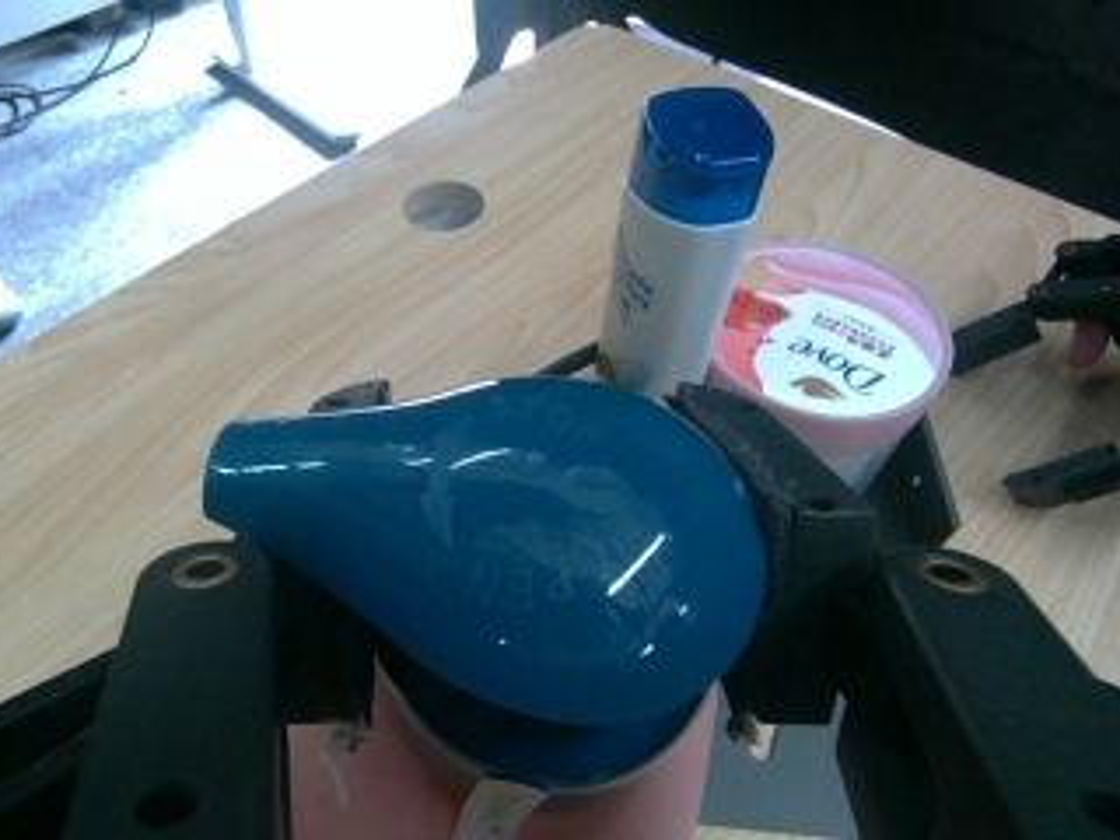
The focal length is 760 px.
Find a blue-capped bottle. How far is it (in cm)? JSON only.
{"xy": [701, 159], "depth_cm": 20.6}
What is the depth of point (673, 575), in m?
0.072
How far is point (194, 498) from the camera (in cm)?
34.4
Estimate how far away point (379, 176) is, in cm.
48.7
